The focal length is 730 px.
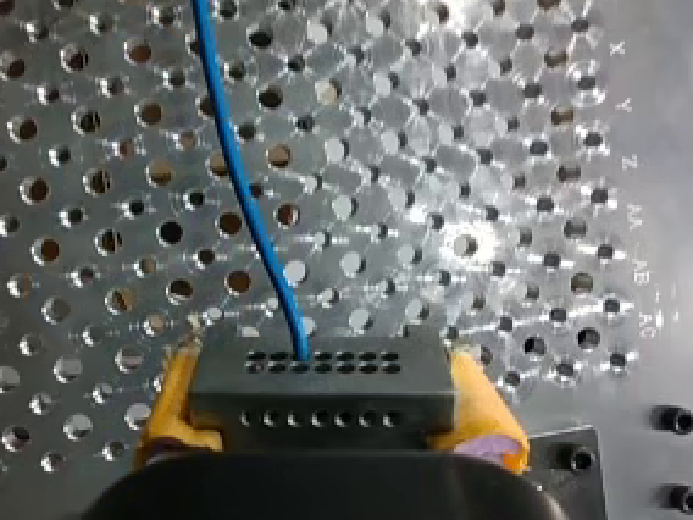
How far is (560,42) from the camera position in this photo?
0.857 feet

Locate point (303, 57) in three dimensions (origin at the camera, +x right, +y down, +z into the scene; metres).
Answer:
(-0.014, -0.067, 0.246)

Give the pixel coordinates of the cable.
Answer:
[240, 181]

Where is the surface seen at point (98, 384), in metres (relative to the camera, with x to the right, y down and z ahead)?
(-0.083, 0.042, 0.241)

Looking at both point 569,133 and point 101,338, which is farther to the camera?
point 569,133

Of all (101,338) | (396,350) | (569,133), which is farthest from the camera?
(569,133)

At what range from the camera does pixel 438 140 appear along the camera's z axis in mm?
256

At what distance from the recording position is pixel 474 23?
0.256m

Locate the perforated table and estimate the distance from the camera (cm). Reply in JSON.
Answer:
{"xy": [467, 247], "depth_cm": 26.0}

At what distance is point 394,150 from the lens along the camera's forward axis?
0.253 meters

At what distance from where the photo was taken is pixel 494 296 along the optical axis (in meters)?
0.262

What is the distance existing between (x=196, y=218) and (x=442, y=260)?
8.6 centimetres

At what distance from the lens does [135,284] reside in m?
0.241

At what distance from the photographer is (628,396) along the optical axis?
0.894ft

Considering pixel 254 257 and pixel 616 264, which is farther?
pixel 616 264

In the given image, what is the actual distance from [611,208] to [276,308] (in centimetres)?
12.4

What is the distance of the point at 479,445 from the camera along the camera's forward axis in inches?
4.59

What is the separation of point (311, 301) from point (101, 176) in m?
0.081

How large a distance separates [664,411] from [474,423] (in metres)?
0.185
